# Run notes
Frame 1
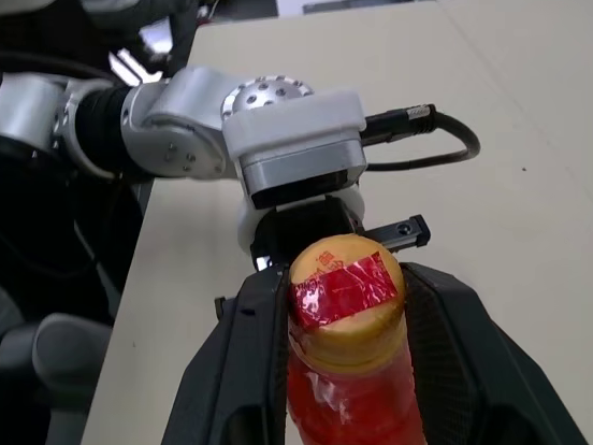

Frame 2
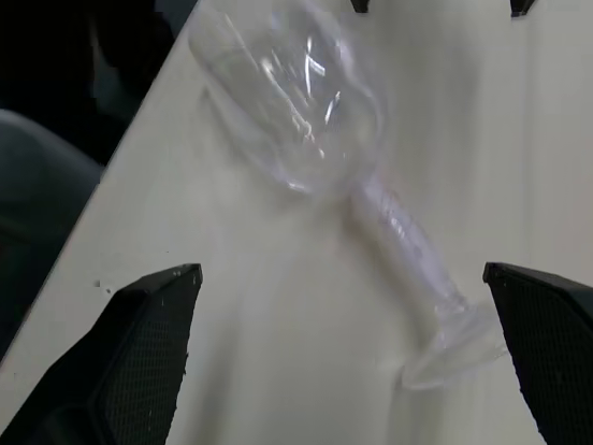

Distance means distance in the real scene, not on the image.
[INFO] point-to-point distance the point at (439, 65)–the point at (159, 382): 10.0 inches.
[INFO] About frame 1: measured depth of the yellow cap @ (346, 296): 3.6 inches.
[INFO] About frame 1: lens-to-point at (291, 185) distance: 5.8 inches.
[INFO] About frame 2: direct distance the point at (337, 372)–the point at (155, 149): 5.3 inches.
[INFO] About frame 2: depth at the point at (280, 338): 7.3 inches.
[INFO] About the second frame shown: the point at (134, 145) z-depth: 8.1 inches.
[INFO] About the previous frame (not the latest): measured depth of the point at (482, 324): 2.7 inches.
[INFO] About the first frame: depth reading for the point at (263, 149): 5.4 inches.
